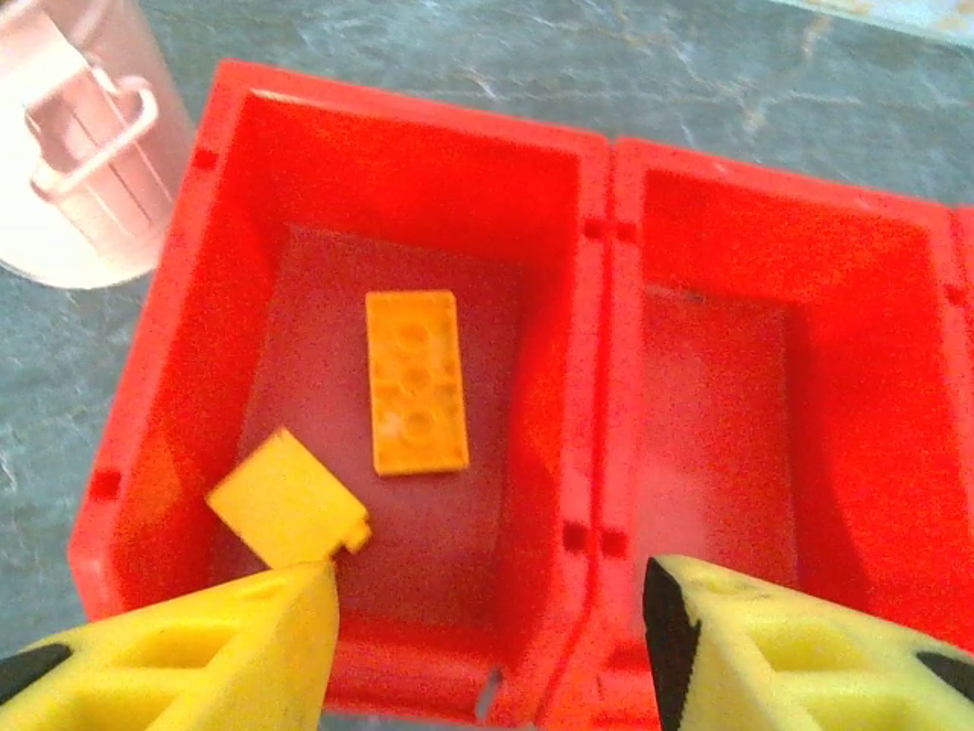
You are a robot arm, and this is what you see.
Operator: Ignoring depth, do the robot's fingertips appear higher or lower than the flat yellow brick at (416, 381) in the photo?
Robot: Lower
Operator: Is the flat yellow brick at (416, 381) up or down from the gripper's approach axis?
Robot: Down
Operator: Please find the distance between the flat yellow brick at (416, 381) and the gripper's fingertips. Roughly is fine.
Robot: About 12 centimetres
